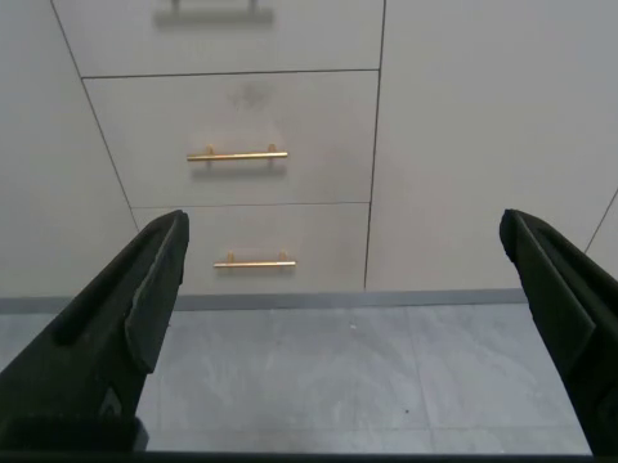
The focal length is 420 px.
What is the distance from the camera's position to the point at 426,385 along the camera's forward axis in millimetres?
807

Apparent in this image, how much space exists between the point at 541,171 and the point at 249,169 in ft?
1.572

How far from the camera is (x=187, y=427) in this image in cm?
78.3

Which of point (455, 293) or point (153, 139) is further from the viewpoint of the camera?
point (455, 293)

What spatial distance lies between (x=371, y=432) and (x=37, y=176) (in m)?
0.727

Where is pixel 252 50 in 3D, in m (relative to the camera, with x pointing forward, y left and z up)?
(0.546, 0.073, 0.237)

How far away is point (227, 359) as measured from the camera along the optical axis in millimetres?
872

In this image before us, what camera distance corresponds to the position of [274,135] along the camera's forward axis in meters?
0.630

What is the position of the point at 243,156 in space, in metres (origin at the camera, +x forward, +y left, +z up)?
(0.640, 0.099, 0.115)

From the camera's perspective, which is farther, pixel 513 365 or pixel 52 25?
pixel 513 365

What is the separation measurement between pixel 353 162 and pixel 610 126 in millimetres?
397

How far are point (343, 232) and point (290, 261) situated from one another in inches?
4.89

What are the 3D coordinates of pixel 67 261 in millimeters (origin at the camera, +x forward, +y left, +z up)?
(828, 475, -60)

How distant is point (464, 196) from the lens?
714mm

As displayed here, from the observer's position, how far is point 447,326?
2.912 feet

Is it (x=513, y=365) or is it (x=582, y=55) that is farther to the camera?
(x=513, y=365)

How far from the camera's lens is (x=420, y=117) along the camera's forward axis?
61.3cm

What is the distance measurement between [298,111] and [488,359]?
2.019 feet

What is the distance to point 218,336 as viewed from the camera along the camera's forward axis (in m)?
0.911

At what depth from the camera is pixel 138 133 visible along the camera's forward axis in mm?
629

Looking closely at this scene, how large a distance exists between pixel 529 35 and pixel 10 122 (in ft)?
2.429
